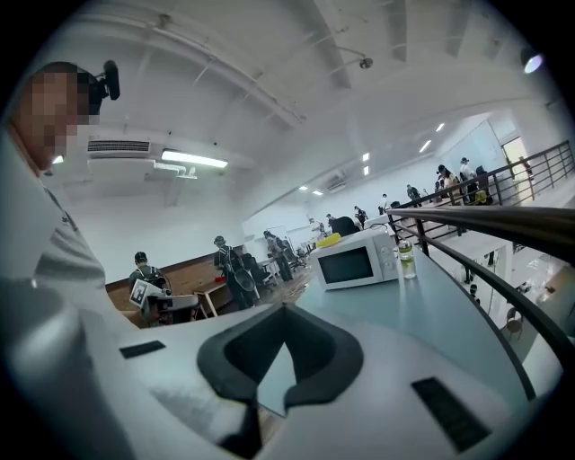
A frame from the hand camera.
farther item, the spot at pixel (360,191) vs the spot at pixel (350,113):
the spot at pixel (360,191)
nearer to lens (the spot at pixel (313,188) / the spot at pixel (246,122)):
the spot at pixel (246,122)
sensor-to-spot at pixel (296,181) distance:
280 cm
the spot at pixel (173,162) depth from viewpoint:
185 cm
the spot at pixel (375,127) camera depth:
184 cm
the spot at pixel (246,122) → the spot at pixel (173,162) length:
152 cm
